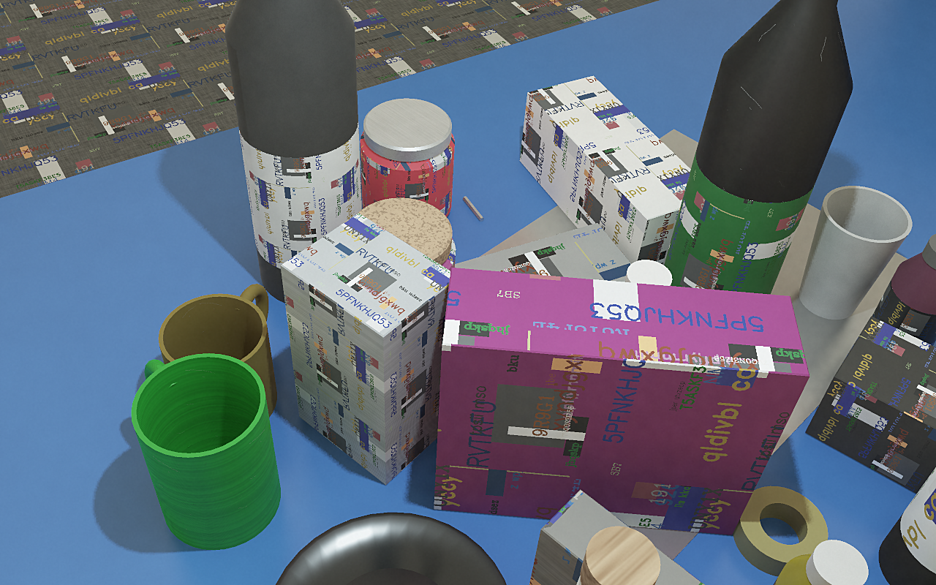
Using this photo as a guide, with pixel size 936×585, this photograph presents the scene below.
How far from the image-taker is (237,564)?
61.6 centimetres

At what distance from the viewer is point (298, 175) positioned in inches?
26.78

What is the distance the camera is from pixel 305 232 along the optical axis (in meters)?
0.720

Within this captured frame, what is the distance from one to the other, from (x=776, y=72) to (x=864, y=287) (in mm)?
250

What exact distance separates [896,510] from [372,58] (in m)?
1.724

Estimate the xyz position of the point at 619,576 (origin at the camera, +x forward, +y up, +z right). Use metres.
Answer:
(0.372, -0.112, 0.060)

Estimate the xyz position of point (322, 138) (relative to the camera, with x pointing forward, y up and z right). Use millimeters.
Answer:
(664, 109, -103)

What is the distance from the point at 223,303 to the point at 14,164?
1370 mm

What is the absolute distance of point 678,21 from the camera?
1143 millimetres

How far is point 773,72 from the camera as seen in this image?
0.603 meters

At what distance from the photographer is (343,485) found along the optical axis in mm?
662

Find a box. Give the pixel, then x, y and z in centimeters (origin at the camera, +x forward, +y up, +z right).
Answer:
(604, 166), at (80.1, 10.7, 11.6)

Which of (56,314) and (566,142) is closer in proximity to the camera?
(56,314)

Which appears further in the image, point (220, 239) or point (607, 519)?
point (220, 239)

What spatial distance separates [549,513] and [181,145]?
52.8cm

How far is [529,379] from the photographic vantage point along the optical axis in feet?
1.786

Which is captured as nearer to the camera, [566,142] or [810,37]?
[810,37]

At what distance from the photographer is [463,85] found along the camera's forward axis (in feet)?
3.354
